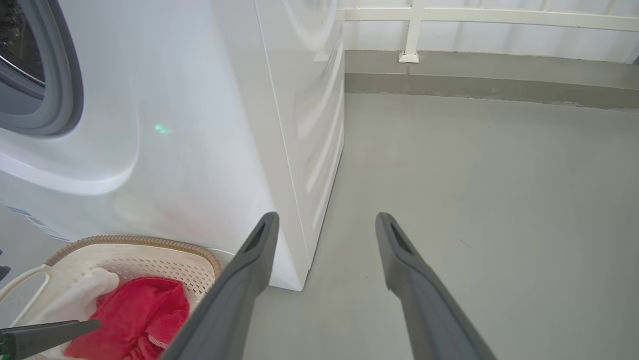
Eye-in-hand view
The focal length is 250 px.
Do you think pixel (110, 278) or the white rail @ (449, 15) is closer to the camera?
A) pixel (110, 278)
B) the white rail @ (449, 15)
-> A
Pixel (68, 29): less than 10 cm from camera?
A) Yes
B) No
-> B
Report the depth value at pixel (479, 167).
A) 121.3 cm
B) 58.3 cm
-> B
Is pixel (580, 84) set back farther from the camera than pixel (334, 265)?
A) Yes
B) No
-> A
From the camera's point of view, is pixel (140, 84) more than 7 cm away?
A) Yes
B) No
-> A
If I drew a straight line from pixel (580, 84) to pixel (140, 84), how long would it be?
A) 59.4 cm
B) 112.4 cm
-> B
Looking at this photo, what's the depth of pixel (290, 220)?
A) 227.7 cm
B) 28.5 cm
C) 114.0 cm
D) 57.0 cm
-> B
